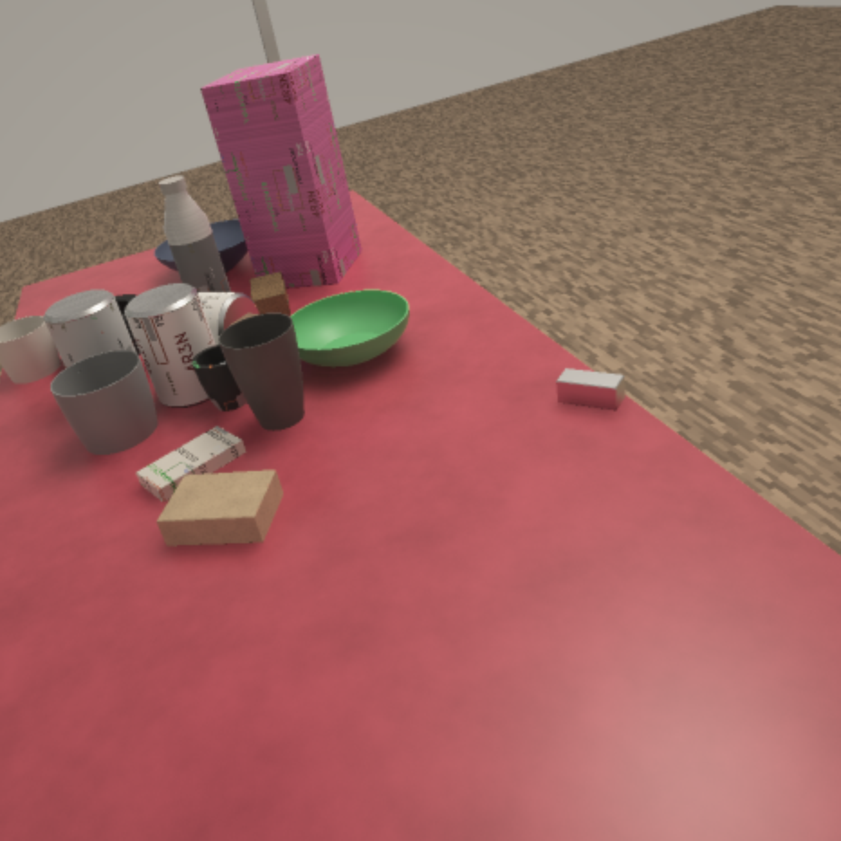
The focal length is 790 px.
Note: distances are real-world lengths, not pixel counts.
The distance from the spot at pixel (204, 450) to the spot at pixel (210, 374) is 88 mm.
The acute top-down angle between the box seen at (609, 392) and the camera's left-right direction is 30 deg.
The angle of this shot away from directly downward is 58 deg.
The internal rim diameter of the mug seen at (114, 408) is 84 mm.
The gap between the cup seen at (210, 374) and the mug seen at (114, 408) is 46 mm.
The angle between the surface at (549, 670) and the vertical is 90 deg.
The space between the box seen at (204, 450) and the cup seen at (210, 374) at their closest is 45 mm.
